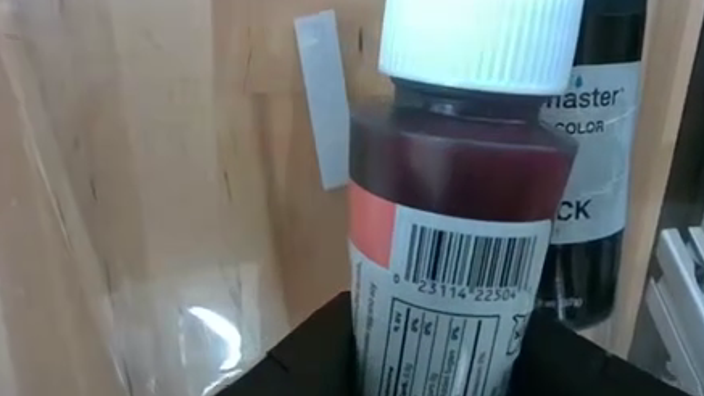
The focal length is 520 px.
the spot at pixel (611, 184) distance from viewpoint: 0.098 m
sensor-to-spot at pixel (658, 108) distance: 0.153 m
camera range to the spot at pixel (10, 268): 0.108 m
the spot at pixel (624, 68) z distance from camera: 0.091 m
